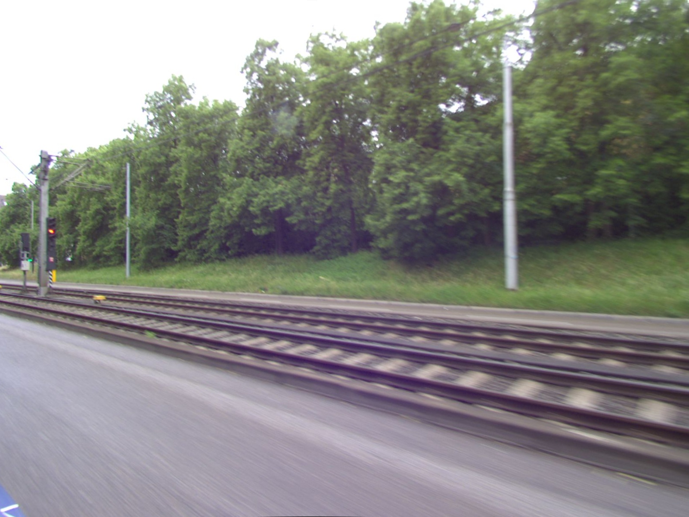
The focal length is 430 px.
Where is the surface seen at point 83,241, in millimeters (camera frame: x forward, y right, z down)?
(48283, -30517, -1941)

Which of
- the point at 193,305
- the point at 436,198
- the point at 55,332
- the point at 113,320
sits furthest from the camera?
the point at 436,198

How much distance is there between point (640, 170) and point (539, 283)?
19.9 ft

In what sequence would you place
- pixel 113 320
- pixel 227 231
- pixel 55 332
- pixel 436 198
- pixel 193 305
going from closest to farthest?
pixel 55 332 < pixel 113 320 < pixel 193 305 < pixel 436 198 < pixel 227 231

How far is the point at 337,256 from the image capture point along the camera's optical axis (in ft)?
92.7

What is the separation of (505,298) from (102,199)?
48285 mm

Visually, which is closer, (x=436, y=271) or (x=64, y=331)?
(x=64, y=331)

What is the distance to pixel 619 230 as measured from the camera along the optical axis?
92.2ft

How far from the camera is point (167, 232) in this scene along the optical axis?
1550 inches

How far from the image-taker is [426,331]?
33.8ft

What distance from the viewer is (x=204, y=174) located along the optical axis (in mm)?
35616

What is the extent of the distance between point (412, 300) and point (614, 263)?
26.9 feet

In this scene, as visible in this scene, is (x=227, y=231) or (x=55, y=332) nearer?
(x=55, y=332)

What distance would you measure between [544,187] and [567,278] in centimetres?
406

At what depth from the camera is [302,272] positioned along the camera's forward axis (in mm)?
28359

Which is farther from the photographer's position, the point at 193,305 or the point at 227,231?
the point at 227,231

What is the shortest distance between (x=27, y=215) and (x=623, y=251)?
238 ft

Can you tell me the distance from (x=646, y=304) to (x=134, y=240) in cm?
4364

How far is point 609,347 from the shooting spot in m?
8.24

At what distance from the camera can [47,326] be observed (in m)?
10.3

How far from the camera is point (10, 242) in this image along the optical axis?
66.8 metres

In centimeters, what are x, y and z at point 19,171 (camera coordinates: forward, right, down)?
(2022, -1612, -417)

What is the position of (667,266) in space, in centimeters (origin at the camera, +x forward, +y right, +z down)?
(1690, 1200, 30)
